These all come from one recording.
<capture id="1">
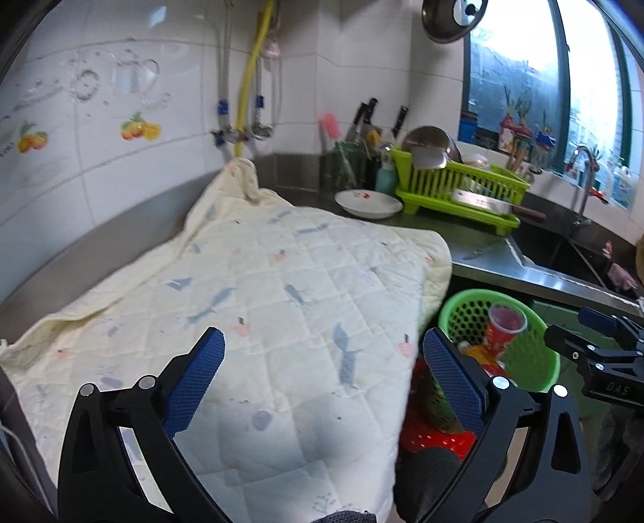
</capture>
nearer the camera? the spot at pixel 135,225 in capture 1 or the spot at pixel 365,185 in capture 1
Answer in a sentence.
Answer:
Measured from the camera, the closer of the spot at pixel 135,225 in capture 1 and the spot at pixel 365,185 in capture 1 is the spot at pixel 135,225 in capture 1.
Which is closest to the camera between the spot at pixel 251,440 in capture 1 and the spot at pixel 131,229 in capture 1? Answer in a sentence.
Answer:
The spot at pixel 251,440 in capture 1 and the spot at pixel 131,229 in capture 1 differ in depth, and the closer of them is the spot at pixel 251,440 in capture 1.
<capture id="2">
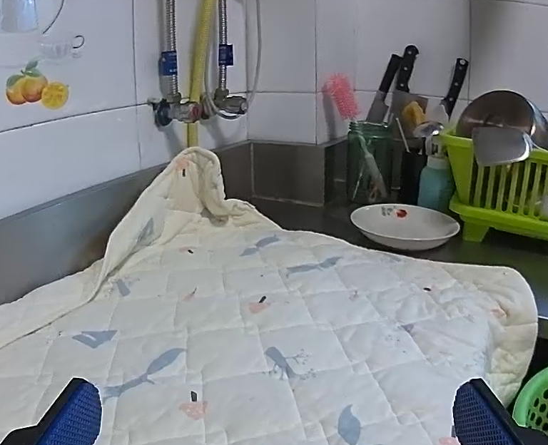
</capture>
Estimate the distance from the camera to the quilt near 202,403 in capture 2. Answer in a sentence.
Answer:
The quilt near 202,403 in capture 2 is at a depth of 345 mm.
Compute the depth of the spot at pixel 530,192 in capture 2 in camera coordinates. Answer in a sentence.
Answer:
The spot at pixel 530,192 in capture 2 sits 632 mm from the camera.
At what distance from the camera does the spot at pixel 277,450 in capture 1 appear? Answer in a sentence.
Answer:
In camera coordinates, the spot at pixel 277,450 in capture 1 has a depth of 178 mm.
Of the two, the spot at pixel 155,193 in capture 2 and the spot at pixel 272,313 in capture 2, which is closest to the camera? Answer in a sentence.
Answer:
Out of the spot at pixel 155,193 in capture 2 and the spot at pixel 272,313 in capture 2, closest to the camera is the spot at pixel 272,313 in capture 2.
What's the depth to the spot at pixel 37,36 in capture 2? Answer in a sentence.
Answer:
The distance from the camera to the spot at pixel 37,36 in capture 2 is 475 mm.
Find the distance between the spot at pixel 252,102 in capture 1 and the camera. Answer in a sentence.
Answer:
Measured from the camera, the spot at pixel 252,102 in capture 1 is 595 mm away.
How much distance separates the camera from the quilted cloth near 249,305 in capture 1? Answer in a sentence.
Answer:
The range from the camera to the quilted cloth near 249,305 in capture 1 is 344 mm.
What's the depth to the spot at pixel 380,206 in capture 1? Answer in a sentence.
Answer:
The spot at pixel 380,206 in capture 1 appears at a camera distance of 694 mm.
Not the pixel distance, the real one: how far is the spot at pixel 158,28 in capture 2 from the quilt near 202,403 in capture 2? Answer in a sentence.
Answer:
The distance from the spot at pixel 158,28 in capture 2 to the quilt near 202,403 in capture 2 is 587 mm.
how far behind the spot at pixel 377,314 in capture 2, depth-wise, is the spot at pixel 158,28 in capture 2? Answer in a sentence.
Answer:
Behind the spot at pixel 377,314 in capture 2, at a greater camera distance, sits the spot at pixel 158,28 in capture 2, by 185 mm.
